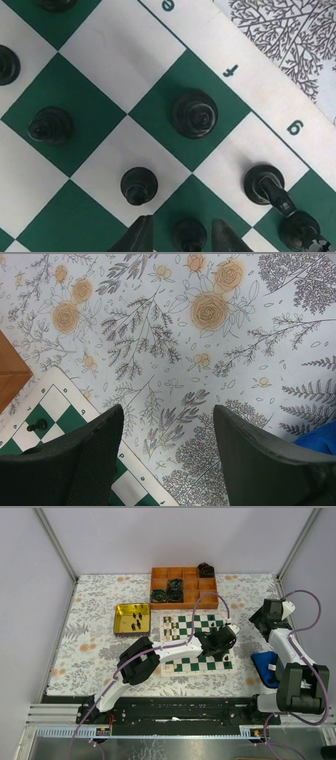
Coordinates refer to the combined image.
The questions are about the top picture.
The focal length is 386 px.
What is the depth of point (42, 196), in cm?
16.5
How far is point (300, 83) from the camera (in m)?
0.164
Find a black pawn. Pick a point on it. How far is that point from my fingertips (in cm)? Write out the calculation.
Where the fingertips would meet: pixel (184, 225), depth ~ 14.9 cm
Black pawn: pixel (189, 238), depth ~ 16.6 cm
Ahead = object depth - fingertip depth = 16.6 - 14.9 = 1.7 cm
Right of the fingertips ~ 0.2 cm
Down from the fingertips ~ 0.8 cm
Total distance = sqrt(ahead**2 + right**2 + down**2) = sqrt(1.7**2 + 0.2**2 + 0.8**2) = 1.9 cm
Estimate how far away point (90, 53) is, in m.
0.155
